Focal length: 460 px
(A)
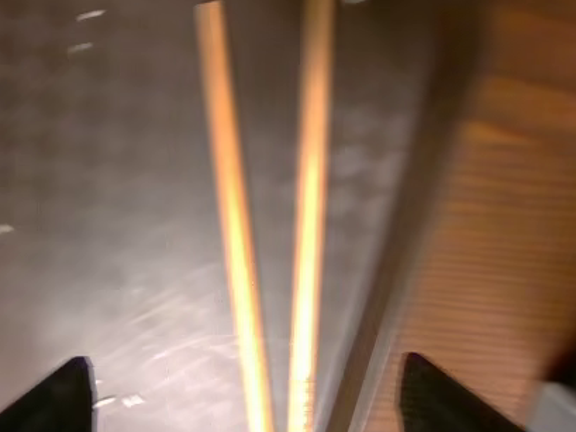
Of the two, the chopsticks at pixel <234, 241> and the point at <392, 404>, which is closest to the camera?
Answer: The chopsticks at pixel <234, 241>, by the look of it.
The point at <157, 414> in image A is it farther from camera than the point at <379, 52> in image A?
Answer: yes
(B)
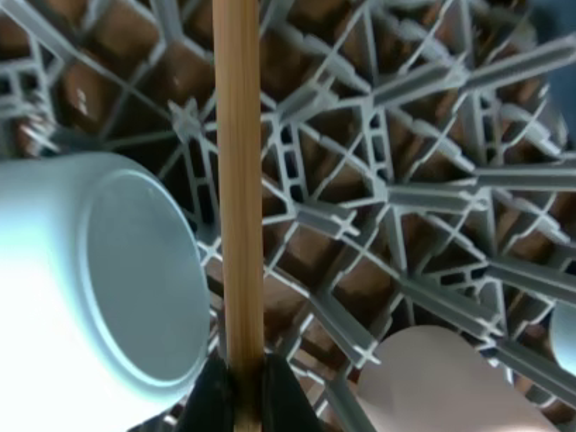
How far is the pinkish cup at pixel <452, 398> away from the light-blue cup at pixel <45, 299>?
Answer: Straight line: 16.9 centimetres.
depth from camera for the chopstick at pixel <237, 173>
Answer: It's 8.5 centimetres away.
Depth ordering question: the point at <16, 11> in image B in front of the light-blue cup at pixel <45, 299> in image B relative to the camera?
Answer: no
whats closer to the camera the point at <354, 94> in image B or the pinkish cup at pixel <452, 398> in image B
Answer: The pinkish cup at pixel <452, 398> in image B, I think.
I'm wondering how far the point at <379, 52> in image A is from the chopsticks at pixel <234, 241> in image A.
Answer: Somewhere around 9.5 centimetres.
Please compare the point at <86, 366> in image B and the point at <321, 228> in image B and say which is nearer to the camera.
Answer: The point at <86, 366> in image B is closer to the camera.
